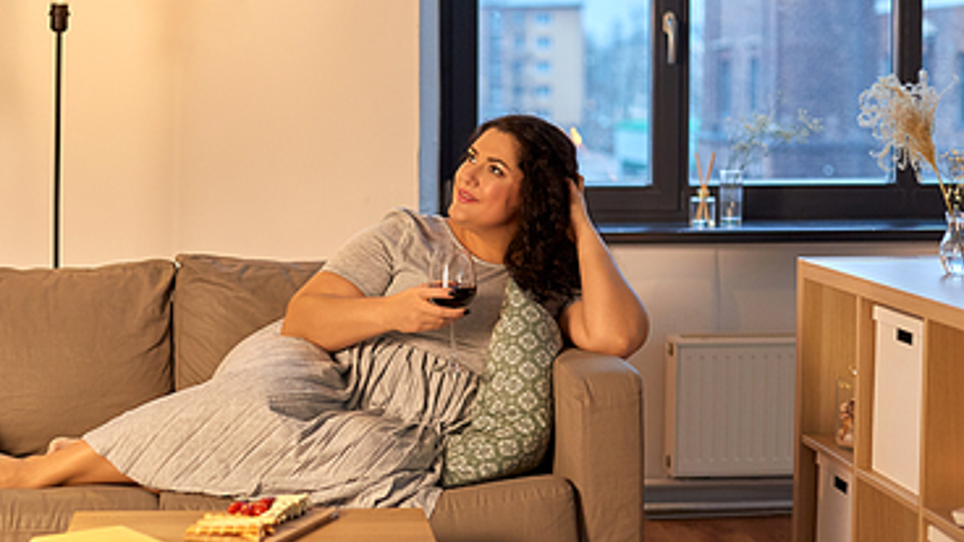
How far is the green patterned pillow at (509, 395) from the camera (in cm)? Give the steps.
Edges: (529, 292), (453, 488)
Physical size ≈ 39.8 cm
Apparent size = sqrt((529 - 453)^2 + (488 - 292)^2) = 210 px
Focal length ≈ 1200 px
Depth = focal length * physical size / apparent size = 1200 * 39.8 / 210 = 227.4 cm
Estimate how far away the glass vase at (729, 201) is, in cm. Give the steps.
Edges: (731, 169), (731, 227)
Physical size ≈ 17.4 cm
Apparent size = 227 - 169 = 58 px
Depth = focal length * physical size / apparent size = 1200 * 17.4 / 58 = 360.0 cm
